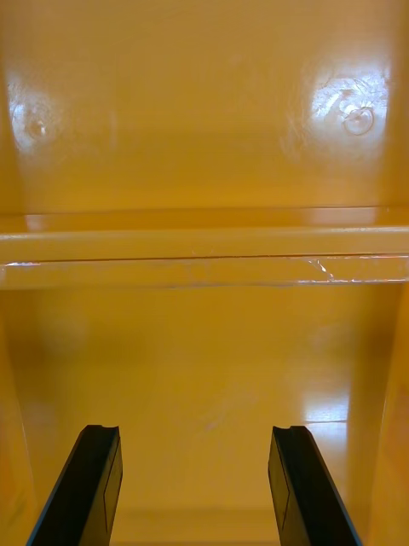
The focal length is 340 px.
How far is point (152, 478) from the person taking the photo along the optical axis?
29.4 centimetres

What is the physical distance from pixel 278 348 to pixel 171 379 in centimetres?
8.7

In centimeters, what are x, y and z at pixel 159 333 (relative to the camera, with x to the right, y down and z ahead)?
(-2.9, 4.7, 25.8)

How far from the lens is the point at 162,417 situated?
0.909 feet

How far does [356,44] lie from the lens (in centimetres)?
20.7

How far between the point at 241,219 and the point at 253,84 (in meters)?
0.090

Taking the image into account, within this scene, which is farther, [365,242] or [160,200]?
[160,200]

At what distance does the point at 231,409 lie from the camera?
275mm

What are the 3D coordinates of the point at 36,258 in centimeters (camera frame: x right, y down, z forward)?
(-8.5, -0.7, 17.6)

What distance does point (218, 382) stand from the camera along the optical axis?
26.9 cm

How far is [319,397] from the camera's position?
27.3 cm

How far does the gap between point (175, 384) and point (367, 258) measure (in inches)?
6.76

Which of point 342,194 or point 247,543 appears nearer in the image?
point 342,194

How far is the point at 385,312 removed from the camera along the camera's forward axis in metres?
0.254

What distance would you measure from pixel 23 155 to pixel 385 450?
0.361 m

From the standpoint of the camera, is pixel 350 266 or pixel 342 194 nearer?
pixel 350 266

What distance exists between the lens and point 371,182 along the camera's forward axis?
22.9 centimetres

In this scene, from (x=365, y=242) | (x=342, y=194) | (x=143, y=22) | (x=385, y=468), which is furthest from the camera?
(x=385, y=468)

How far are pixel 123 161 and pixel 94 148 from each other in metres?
0.021

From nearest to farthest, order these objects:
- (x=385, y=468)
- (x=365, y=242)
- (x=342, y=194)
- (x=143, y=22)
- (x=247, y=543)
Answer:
(x=365, y=242)
(x=143, y=22)
(x=342, y=194)
(x=385, y=468)
(x=247, y=543)

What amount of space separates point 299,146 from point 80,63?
5.89 inches

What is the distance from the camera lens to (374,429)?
0.924 feet

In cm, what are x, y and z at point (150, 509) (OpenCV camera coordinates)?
(-4.3, 21.6, 30.3)
